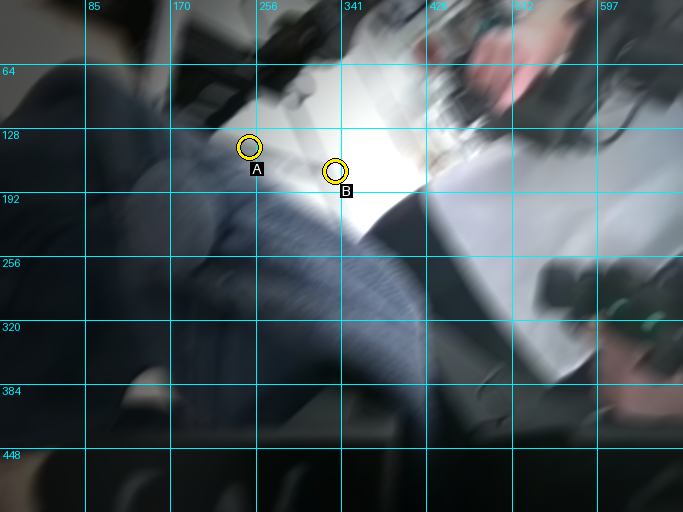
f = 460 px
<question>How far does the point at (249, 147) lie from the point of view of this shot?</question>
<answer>230.9 centimetres</answer>
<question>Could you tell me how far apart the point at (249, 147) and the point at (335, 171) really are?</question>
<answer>72.5 centimetres</answer>
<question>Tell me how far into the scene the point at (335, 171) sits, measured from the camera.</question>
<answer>290.3 centimetres</answer>
